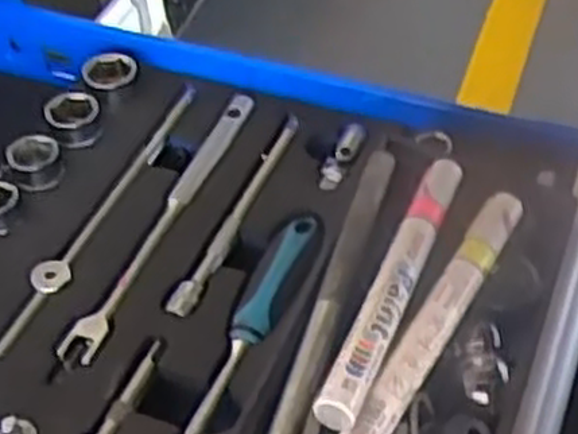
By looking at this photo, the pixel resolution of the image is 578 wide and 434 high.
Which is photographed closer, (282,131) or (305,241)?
(305,241)

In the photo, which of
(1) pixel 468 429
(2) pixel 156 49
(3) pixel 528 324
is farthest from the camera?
(2) pixel 156 49

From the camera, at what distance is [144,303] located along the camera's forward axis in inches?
18.31

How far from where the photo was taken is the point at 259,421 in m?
0.359

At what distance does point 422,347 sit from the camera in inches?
14.32

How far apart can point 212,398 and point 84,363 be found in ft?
0.199

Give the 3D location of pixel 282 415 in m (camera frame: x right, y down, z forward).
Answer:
(-0.002, 0.071, 0.357)

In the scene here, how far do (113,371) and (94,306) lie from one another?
0.123 ft

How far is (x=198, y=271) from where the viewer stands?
1.565ft

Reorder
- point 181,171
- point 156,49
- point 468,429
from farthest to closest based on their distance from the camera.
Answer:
point 156,49 → point 181,171 → point 468,429

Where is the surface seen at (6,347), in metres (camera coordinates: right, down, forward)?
(-0.124, 0.057, 0.453)

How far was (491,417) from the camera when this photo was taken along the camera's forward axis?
0.365 metres

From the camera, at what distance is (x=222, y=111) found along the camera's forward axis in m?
0.553

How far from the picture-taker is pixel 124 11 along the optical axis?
1962 millimetres

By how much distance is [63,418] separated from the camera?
42.6 centimetres

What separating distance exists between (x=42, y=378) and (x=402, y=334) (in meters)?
0.169

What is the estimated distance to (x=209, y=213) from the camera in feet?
1.649

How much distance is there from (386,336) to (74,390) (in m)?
0.150

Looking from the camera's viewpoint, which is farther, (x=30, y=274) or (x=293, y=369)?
(x=30, y=274)

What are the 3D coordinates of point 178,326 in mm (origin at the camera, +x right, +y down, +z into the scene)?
(-49, 49, 455)

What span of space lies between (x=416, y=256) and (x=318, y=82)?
186 mm

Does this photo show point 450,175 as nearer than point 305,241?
Yes

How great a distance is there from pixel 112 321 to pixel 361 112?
179 millimetres
